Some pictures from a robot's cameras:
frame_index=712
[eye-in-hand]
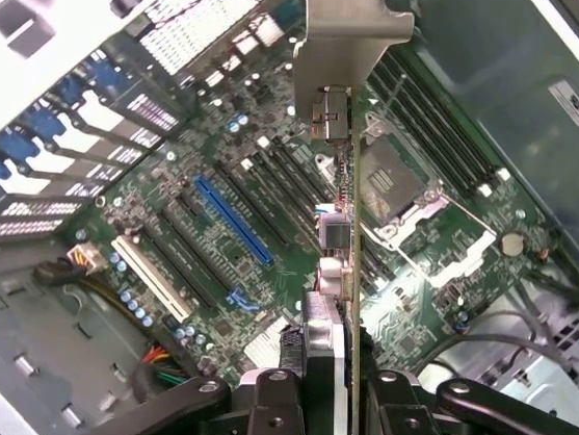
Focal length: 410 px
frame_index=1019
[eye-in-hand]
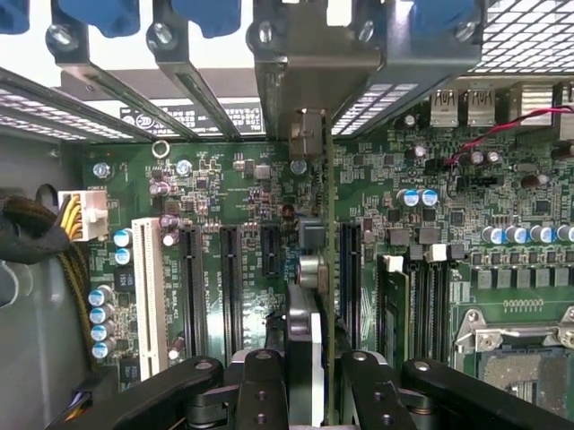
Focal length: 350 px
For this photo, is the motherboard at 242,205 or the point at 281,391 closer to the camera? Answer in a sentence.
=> That's the point at 281,391.
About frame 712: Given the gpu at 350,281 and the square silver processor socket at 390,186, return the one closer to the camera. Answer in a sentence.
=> The gpu is closer to the camera.
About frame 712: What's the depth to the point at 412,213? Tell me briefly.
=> Estimated at 0.335 m.
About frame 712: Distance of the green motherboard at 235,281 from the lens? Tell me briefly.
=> Somewhere near 0.345 m.
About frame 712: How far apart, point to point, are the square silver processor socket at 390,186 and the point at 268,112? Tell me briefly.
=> approx 0.119 m
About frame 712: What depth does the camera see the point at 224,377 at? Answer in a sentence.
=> The camera is 0.347 m from the point at 224,377.
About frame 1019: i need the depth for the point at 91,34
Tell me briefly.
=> Roughly 0.070 m from the viewpoint.
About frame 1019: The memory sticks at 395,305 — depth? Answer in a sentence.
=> It's roughly 0.167 m from the lens.
